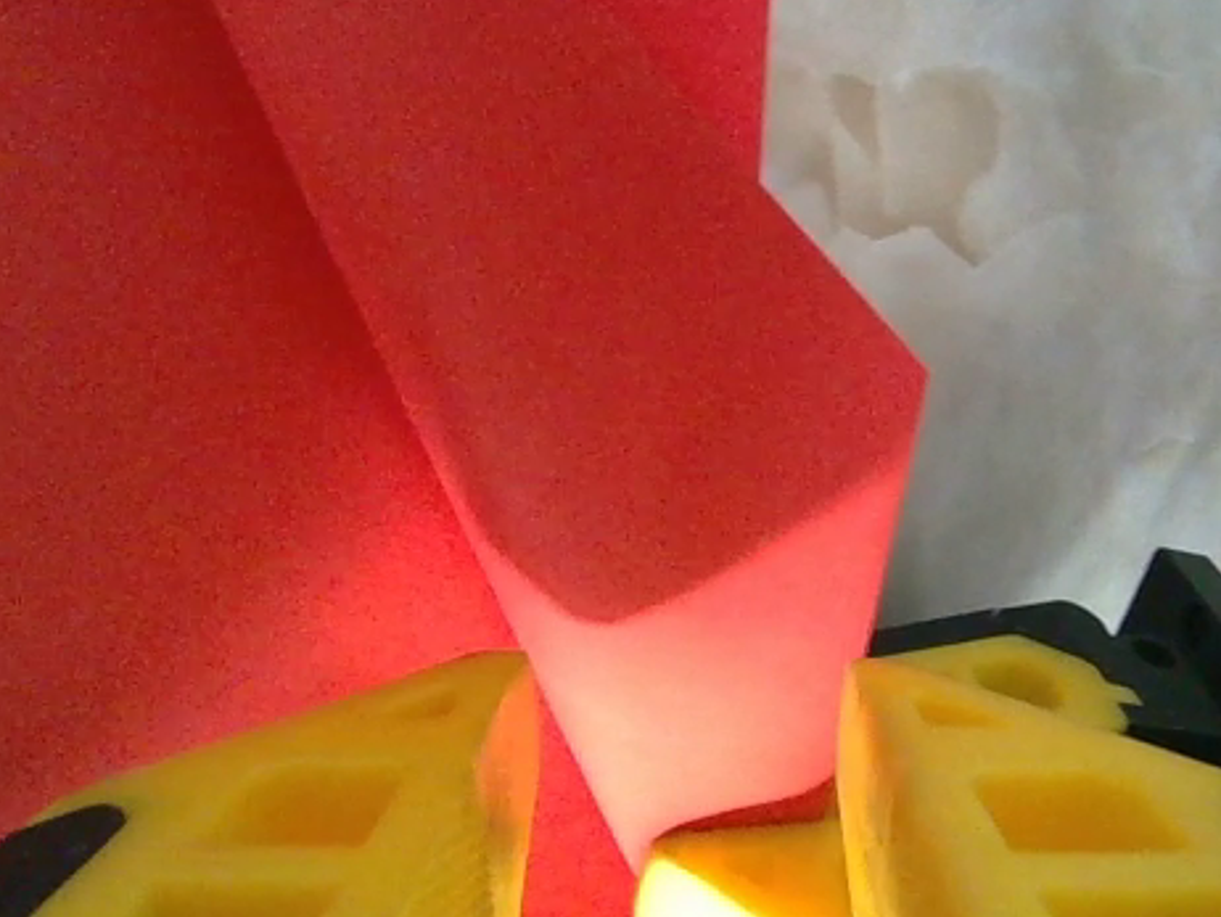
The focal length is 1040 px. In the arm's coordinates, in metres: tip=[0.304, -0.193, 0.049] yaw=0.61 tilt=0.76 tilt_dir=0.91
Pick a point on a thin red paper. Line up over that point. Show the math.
Thin red paper: at (693, 569)
Spot straight below the gripper: (621, 662)
Error right in the picture ≈ 0.005 m
Error up in the picture ≈ 0.010 m
Picture right, in the arm's axes = (cos(yaw), sin(yaw)) = (cos(0.61), sin(0.61)) = (0.820, 0.573)
Picture up, in the arm's axes = (-sin(yaw), cos(yaw)) = (-0.573, 0.820)
Move = error right × picture right + error up × picture up = 0.005 × (0.820, 0.573) + 0.010 × (-0.573, 0.820) = (-0.002, 0.011) m
Goal = tip + move = (0.304, -0.193) + (-0.002, 0.011) = (0.302, -0.182) m
Length of the move = √((-0.002)² + 0.011²) = 0.011 m
Lined up already (within 0.02 m)? 0.011 < 0.02, so yes
